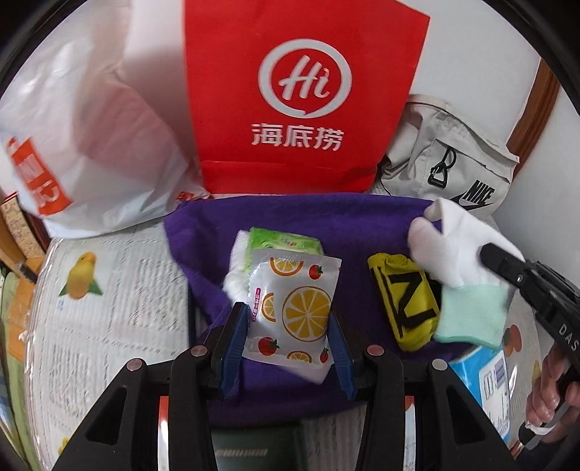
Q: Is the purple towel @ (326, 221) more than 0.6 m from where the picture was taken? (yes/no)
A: No
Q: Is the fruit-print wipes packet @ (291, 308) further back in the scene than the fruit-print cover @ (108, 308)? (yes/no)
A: No
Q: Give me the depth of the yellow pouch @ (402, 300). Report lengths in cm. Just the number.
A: 20.1
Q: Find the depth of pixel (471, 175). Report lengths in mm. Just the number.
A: 239
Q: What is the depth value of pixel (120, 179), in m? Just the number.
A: 0.162
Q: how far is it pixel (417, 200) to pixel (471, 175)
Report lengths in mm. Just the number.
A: 112
